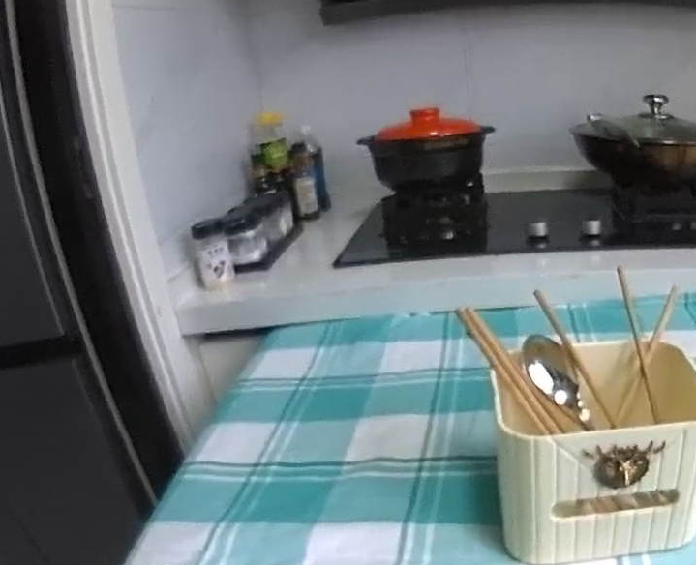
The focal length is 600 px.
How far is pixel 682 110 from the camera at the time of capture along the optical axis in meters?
1.200

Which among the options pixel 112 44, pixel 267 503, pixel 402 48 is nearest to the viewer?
pixel 267 503

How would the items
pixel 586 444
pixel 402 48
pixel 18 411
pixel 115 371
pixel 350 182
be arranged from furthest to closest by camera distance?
pixel 350 182 → pixel 402 48 → pixel 18 411 → pixel 115 371 → pixel 586 444

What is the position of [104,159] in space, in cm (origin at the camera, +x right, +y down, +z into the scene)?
(-36.0, -19.2, 81.9)

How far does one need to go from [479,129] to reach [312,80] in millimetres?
489

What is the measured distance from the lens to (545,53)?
1238 millimetres

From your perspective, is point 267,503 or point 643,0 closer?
point 267,503

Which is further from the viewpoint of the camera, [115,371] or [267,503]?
[115,371]

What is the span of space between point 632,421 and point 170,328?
0.720m

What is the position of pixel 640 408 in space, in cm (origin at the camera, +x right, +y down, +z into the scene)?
(24.6, 10.1, 45.4)

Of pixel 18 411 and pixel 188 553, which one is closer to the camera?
pixel 188 553

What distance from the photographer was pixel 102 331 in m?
0.928

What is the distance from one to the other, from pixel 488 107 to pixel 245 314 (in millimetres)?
754

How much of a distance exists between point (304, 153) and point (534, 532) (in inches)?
42.22

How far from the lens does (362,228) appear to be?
3.828 feet

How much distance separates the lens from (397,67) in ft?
4.339

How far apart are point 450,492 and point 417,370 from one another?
0.237 meters

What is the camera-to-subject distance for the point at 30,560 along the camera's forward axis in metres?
1.262

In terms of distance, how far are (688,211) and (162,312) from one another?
918 mm

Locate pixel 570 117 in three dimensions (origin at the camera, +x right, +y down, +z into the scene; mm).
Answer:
(490, -398, 1278)

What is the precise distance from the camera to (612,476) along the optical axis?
36.4 cm

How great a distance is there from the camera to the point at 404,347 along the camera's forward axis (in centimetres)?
79.4

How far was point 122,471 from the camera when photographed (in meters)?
1.035
